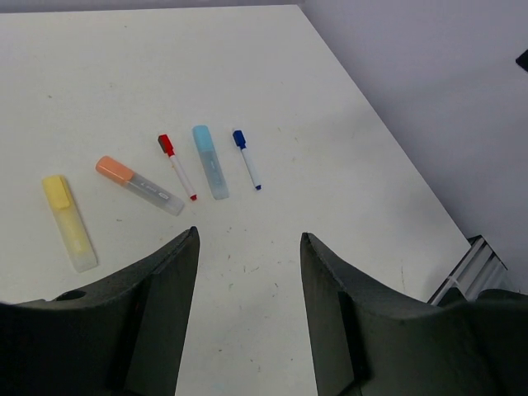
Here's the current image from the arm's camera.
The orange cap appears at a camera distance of 40.8 centimetres.
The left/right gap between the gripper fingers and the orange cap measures 18.3 centimetres left.
